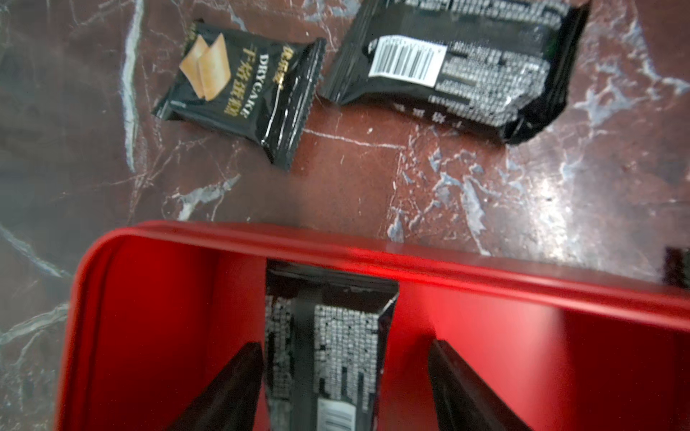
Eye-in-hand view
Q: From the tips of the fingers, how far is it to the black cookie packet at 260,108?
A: 10.2 cm.
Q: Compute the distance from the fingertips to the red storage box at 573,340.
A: 8.5 cm.
